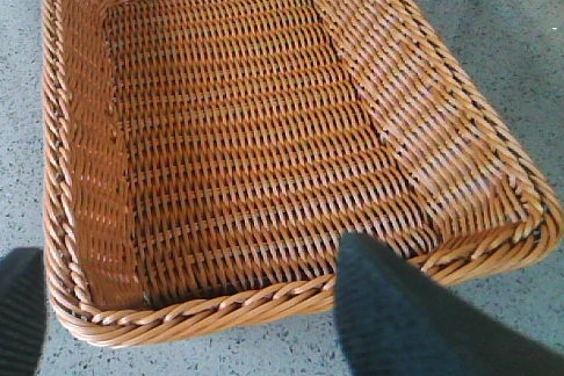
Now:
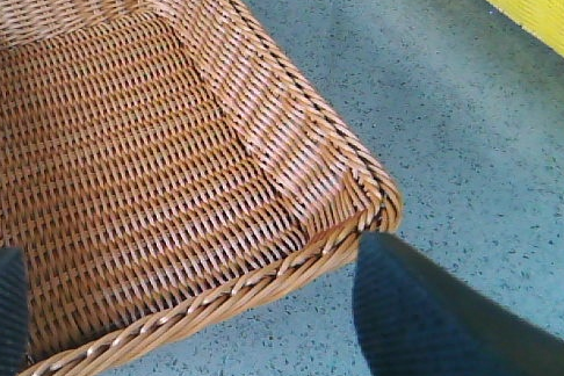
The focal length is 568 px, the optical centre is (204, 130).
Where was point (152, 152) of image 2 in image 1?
[281, 124]
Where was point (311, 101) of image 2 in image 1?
[470, 98]
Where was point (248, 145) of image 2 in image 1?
[383, 133]
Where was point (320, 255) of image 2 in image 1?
[469, 260]
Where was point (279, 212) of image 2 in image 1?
[411, 208]
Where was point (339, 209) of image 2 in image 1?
[486, 216]
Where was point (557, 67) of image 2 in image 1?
out of view
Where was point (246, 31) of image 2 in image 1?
[402, 14]
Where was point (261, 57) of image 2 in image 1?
[416, 43]
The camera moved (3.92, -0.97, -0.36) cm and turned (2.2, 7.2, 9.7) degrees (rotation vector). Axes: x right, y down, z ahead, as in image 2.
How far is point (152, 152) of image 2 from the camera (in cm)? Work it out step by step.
In image 1: (281, 124)
Lens distortion: small
With the camera's turn undone = (281, 124) rotated by (-2.2, -7.2, -9.7) degrees = (209, 139)
Shift in x = 209 − 152 = 57 px
Pixels from centre = 209 − 204 = 5 px
Depth = (focal length × move right − pixels from centre × move ahead) / shift = (568 × 3.92 − 5 × (-0.36)) / 57 = (2226.56 − (-1.8)) / 57 = 2228.36 / 57 = 39.1 cm
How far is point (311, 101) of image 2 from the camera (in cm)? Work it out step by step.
In image 1: (470, 98)
Lens distortion: small
With the camera's turn undone = (470, 98) rotated by (-2.2, -7.2, -9.7) degrees = (380, 84)
Shift in x = 380 − 311 = 69 px
Pixels from centre = 380 − 204 = 176 px
Depth = (focal length × move right − pixels from centre × move ahead) / shift = (568 × 3.92 − 176 × (-0.36)) / 69 = (2226.56 − (-63.36)) / 69 = 2289.92 / 69 = 33.2 cm
